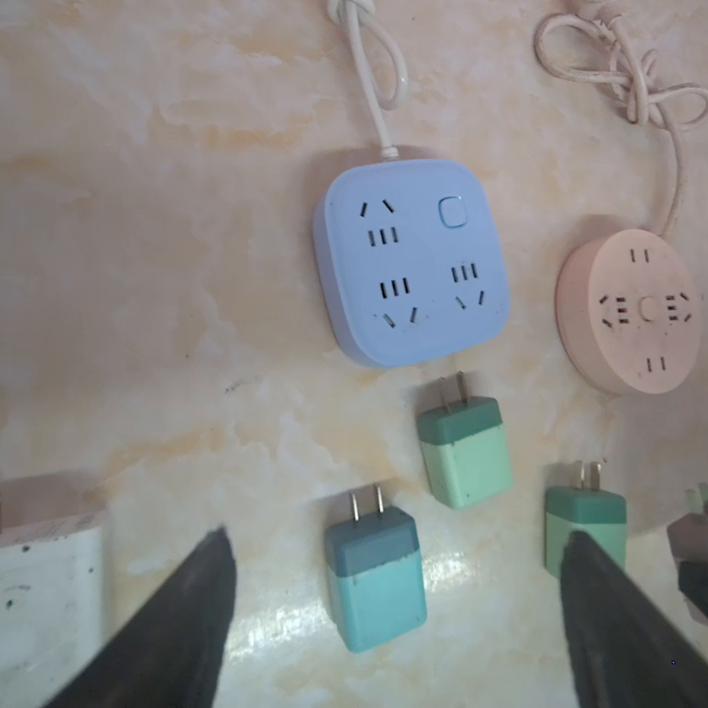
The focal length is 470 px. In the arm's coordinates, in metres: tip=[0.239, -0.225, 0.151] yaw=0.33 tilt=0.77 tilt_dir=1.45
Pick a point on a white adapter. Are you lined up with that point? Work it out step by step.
White adapter: pixel (4, 590)
Where the gripper would land if it went straight down: (270, 467)
Offset right in the image ≈ -0.092 m
Offset up in the image ≈ -0.029 m
Image right, in the arm's axes = (cos(yaw), sin(yaw)) = (cos(0.33), sin(0.33)) = (0.946, 0.324)
Image up, in the arm's axes = (-sin(yaw), cos(yaw)) = (-0.324, 0.946)
Move = offset right × image right + offset up × image up = -0.092 × (0.946, 0.324) + (-0.029) × (-0.324, 0.946) = (-0.078, -0.057) m
New position = tip + move = (0.239, -0.225) + (-0.078, -0.057) = (0.161, -0.282) m
Distance to move = √((-0.078)² + (-0.057)²) = 0.097 m
Lined up (within 0.02 m)? 0.097 ≥ 0.02, so no
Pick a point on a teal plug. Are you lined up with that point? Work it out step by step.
Teal plug: pixel (376, 577)
Where the gripper would land if it went straight down: (270, 467)
Offset right in the image ≈ 0.045 m
Offset up in the image ≈ -0.044 m
Image right, in the arm's axes = (cos(yaw), sin(yaw)) = (cos(0.33), sin(0.33)) = (0.946, 0.324)
Image up, in the arm's axes = (-sin(yaw), cos(yaw)) = (-0.324, 0.946)
Move = offset right × image right + offset up × image up = 0.045 × (0.946, 0.324) + (-0.044) × (-0.324, 0.946) = (0.057, -0.027) m
New position = tip + move = (0.239, -0.225) + (0.057, -0.027) = (0.296, -0.252) m
Distance to move = √(0.057² + (-0.027)²) = 0.063 m
Lined up (within 0.02 m)? 0.063 ≥ 0.02, so no
